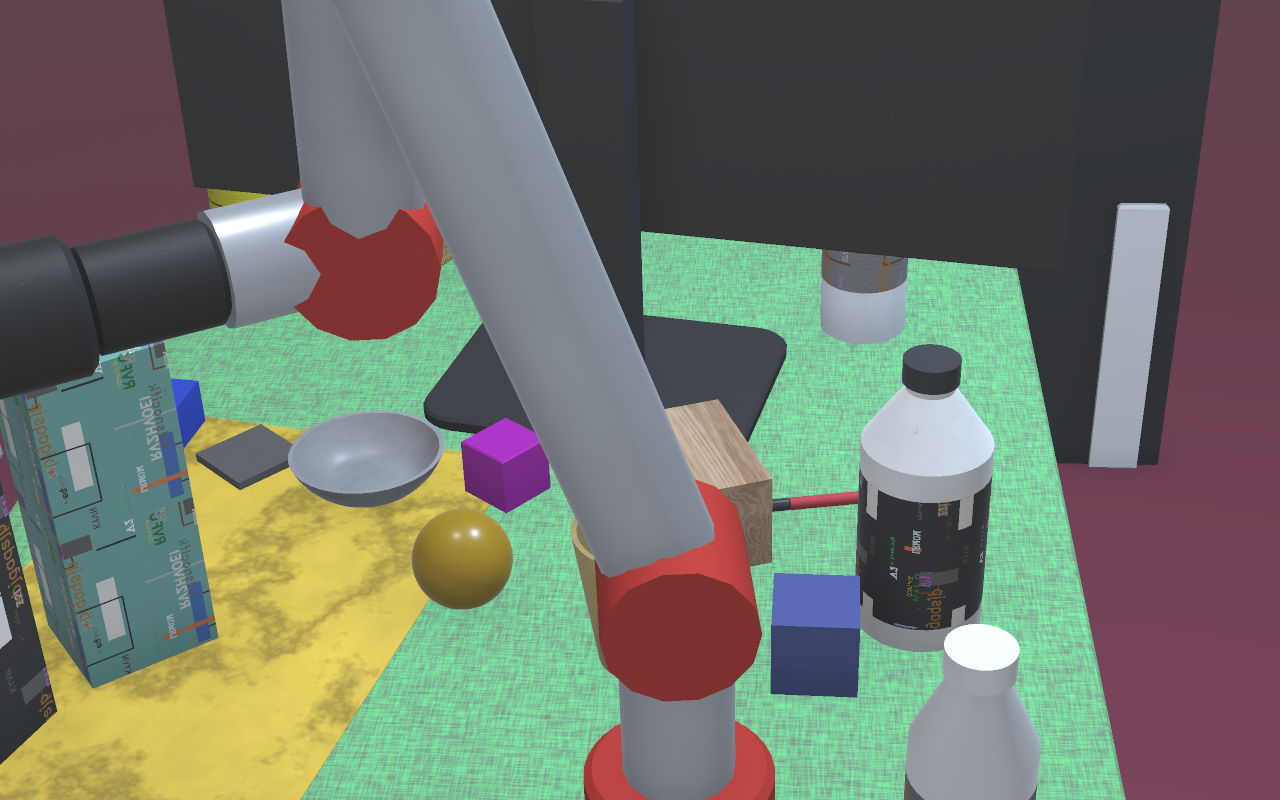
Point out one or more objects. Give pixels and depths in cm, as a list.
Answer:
- monitor [722, 145]: 113.6 cm
- bottle [974, 725]: 73.8 cm

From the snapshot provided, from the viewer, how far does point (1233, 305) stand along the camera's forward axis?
9.682 ft

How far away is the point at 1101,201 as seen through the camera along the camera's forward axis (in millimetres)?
2357

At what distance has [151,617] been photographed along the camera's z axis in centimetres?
99.0

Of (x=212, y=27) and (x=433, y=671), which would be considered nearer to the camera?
(x=433, y=671)

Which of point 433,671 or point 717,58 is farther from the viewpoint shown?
point 717,58

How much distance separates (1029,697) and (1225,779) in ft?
3.837

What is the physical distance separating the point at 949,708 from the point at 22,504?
522 millimetres

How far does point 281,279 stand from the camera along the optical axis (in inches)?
31.04

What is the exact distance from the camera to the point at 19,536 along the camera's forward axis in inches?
43.91

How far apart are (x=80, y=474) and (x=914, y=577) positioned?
0.434 m

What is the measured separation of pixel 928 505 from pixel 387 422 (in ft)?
1.273

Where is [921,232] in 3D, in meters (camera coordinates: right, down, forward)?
(0.173, -0.103, 1.128)

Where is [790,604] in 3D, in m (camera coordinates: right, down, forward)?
(0.079, 0.107, 0.960)

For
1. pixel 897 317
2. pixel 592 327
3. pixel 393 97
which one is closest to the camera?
pixel 393 97

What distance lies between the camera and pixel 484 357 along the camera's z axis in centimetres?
126.9

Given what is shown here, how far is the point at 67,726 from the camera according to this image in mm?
962

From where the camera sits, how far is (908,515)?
0.952 metres
